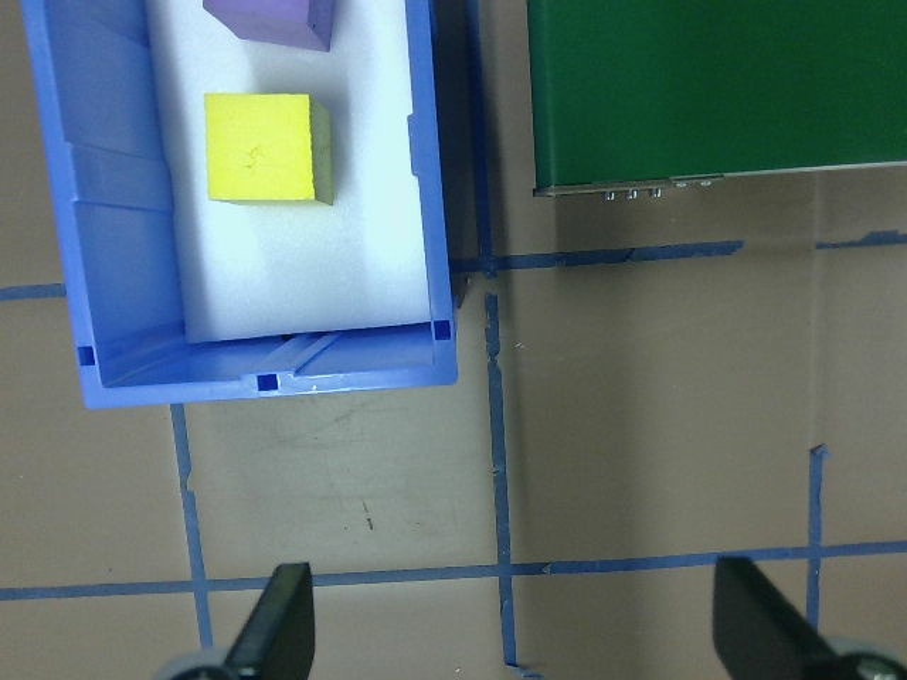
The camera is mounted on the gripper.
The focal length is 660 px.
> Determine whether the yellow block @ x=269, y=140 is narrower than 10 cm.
yes
